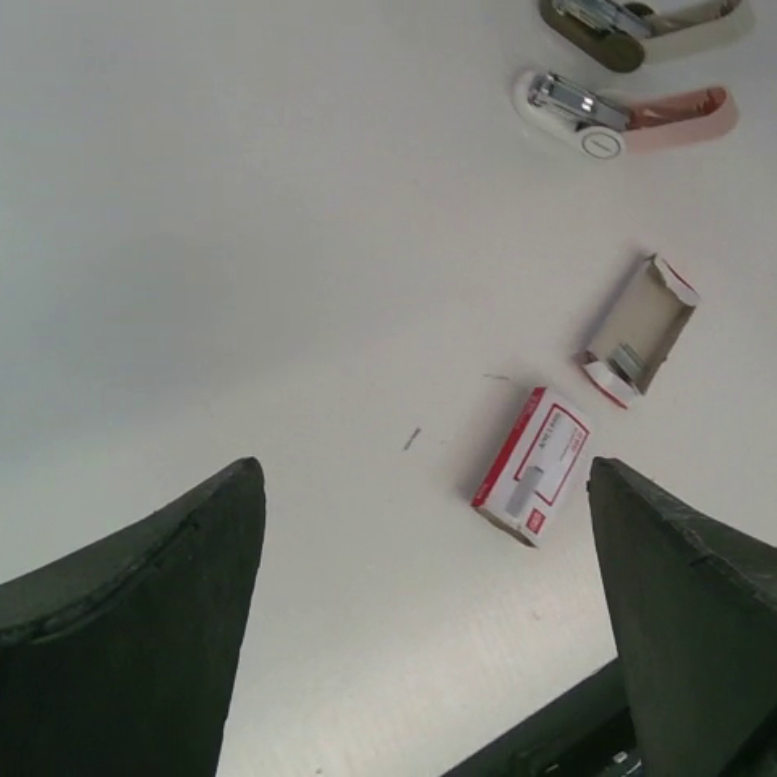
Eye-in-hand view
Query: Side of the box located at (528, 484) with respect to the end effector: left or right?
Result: right
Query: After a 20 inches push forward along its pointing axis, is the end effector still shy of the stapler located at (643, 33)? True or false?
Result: False.
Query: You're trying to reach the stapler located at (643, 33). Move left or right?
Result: right
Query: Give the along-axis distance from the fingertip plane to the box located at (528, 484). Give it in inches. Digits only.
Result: 3.6
